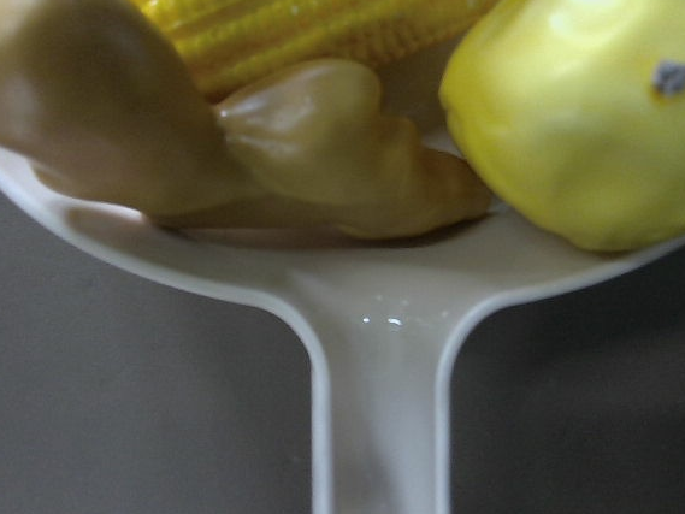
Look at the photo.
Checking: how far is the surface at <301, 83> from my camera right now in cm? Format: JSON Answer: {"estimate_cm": 12.9}
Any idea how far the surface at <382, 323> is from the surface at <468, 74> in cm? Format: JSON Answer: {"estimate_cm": 6.4}
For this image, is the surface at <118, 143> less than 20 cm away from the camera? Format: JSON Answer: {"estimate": true}
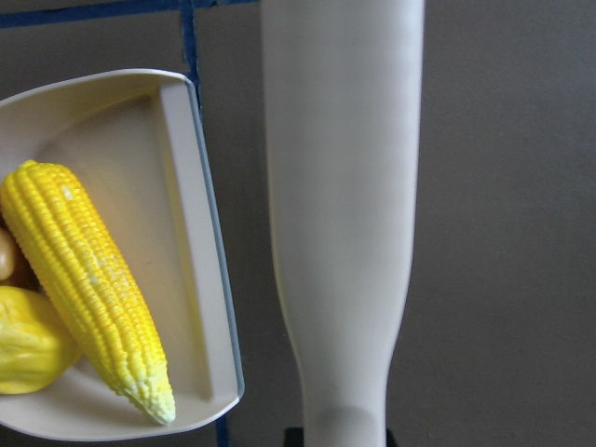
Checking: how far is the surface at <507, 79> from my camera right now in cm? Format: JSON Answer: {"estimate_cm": 29.7}
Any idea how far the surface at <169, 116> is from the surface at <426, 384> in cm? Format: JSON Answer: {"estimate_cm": 28.0}
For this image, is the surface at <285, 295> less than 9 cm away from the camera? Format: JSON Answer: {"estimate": false}
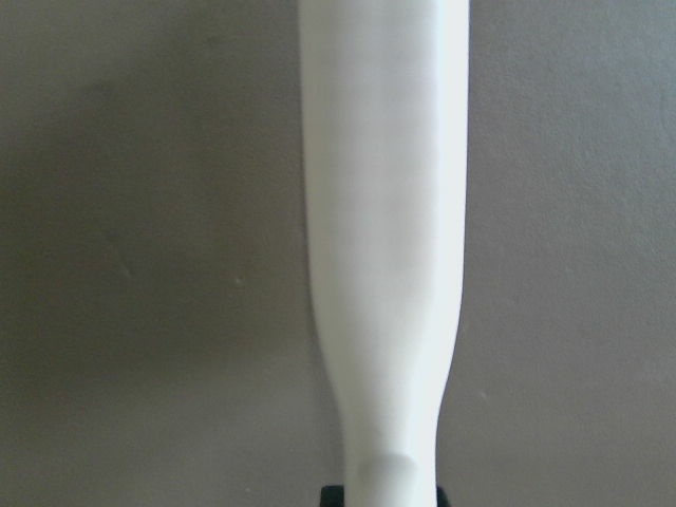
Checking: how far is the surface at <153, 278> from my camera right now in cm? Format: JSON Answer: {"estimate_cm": 19.8}
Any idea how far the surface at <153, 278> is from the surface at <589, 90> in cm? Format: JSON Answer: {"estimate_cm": 18.4}
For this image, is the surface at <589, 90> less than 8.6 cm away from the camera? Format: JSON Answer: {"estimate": false}
